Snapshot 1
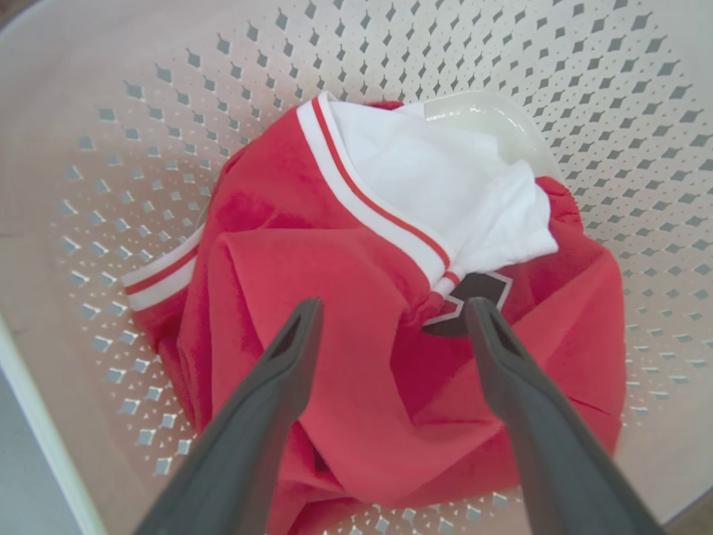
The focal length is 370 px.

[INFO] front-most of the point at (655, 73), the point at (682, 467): the point at (682, 467)
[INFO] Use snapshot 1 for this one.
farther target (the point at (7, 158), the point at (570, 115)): the point at (570, 115)
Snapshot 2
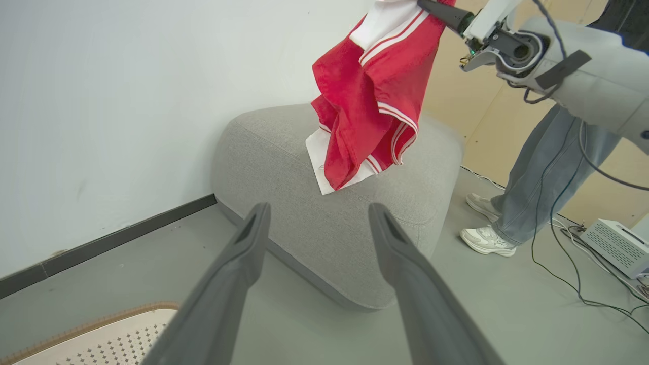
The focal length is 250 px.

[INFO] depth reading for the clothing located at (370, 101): 0.361 m
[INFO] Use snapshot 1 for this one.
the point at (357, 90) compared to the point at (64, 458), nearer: the point at (64, 458)
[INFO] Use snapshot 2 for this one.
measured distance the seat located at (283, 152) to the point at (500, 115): 1.770 m
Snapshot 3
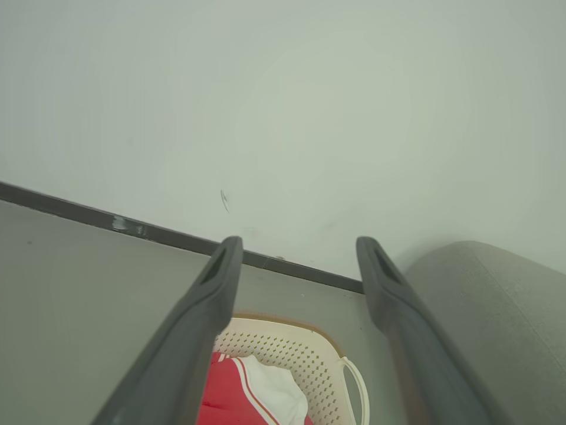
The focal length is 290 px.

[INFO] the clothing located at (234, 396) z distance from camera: 0.426 m
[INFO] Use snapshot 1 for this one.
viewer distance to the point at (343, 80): 0.188 m
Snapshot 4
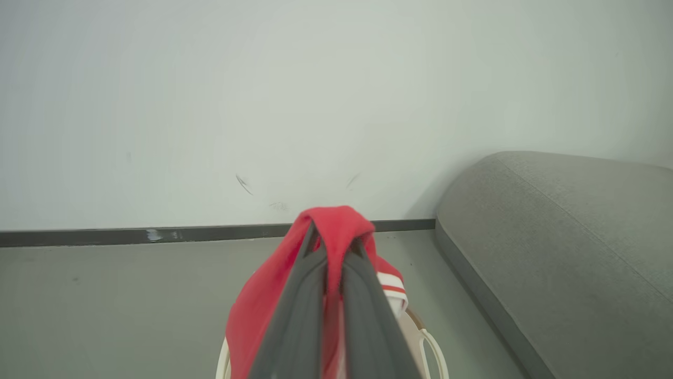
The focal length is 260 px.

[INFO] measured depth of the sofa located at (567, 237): 0.422 m
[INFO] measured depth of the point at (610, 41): 0.542 m
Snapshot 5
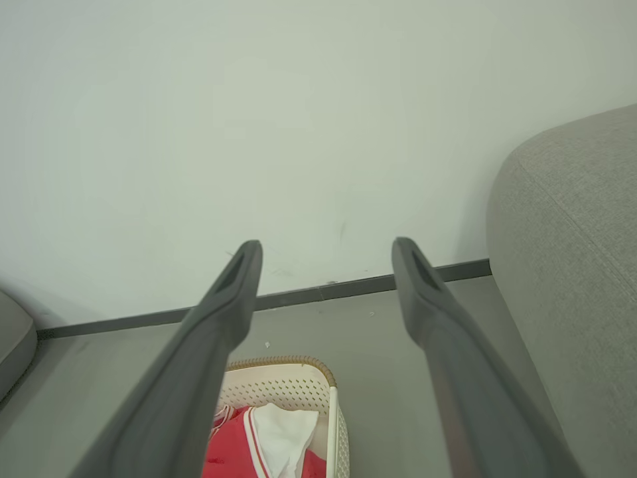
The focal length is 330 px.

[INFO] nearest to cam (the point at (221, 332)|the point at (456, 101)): the point at (221, 332)
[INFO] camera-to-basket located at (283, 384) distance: 0.534 m
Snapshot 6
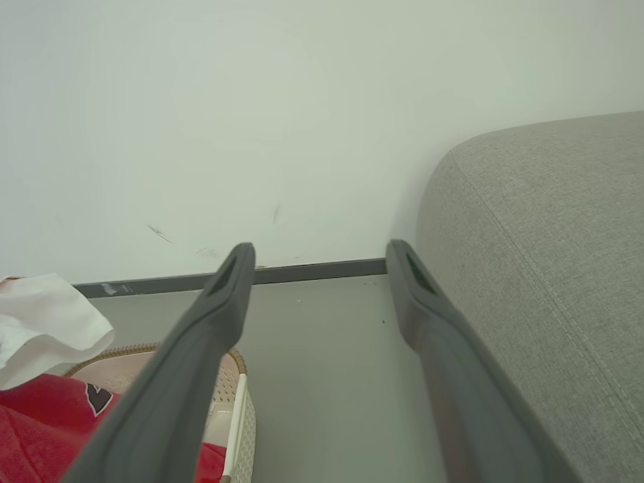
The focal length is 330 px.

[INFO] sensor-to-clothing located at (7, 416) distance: 0.218 m
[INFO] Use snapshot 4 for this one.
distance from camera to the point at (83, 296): 0.462 m
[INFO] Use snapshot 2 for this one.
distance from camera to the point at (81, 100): 0.391 m
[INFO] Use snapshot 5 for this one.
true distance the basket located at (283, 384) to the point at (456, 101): 0.515 m
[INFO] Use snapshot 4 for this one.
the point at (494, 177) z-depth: 0.557 m
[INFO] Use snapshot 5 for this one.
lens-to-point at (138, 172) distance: 0.631 m
